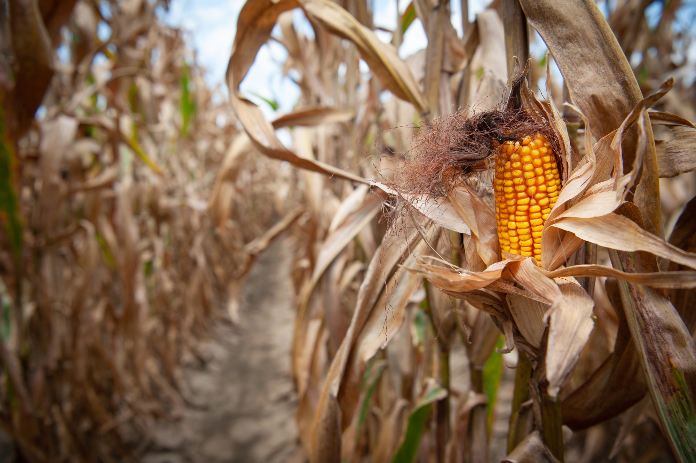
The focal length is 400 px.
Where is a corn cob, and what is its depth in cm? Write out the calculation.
Location: (524, 193)
Opposite edges: (520, 254), (529, 136)
Apparent span = sqrt((529 - 520)**2 + (254 - 136)**2) = 118 px
True span ~ 8.3 cm
Depth = focal length * true span / apparent span = 400 * 8.3 / 118 = 28.1 cm
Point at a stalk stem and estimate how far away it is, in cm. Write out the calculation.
Location: (519, 399)
Opposite edges: (509, 453), (525, 353)
Apparent span = sqrt((525 - 509)**2 + (453 - 353)**2) = 101 px
True span ~ 8.7 cm
Depth = focal length * true span / apparent span = 400 * 8.7 / 101 = 34.5 cm
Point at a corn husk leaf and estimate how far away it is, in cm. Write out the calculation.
Location: (341, 358)
Opposite edges: (311, 460), (397, 224)
Apparent span = sqrt((397 - 311)**2 + (460 - 224)**2) = 251 px
True span ~ 23.3 cm
Depth = focal length * true span / apparent span = 400 * 23.3 / 251 = 37.1 cm
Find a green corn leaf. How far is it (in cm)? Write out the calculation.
Location: (492, 379)
Opposite edges: (488, 426), (501, 336)
Apparent span = sqrt((501 - 488)**2 + (426 - 336)**2) = 91 px
True span ~ 10.8 cm
Depth = focal length * true span / apparent span = 400 * 10.8 / 91 = 47.5 cm
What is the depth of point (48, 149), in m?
0.598
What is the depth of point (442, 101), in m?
0.408
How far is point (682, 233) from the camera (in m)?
0.331
